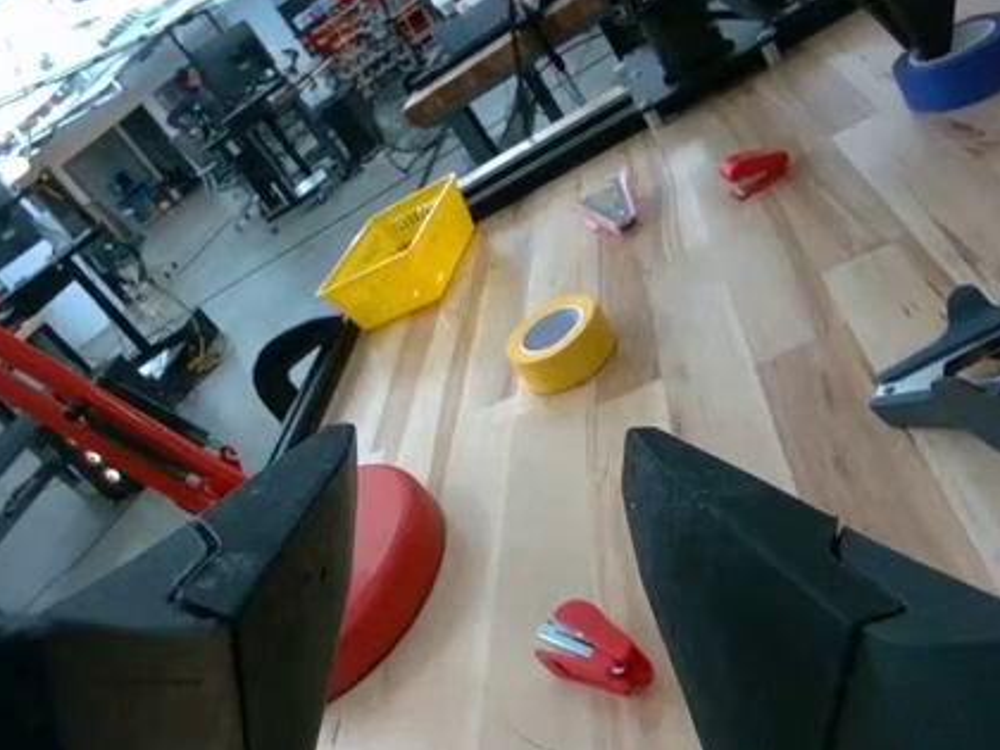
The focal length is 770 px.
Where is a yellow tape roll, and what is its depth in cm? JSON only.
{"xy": [563, 341], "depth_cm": 43.6}
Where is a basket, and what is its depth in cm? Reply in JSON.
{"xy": [389, 279], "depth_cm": 67.0}
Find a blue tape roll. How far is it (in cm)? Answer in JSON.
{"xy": [948, 82], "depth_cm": 42.0}
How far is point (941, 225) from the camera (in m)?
0.36
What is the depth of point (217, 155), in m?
5.05
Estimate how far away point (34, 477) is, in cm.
375.0
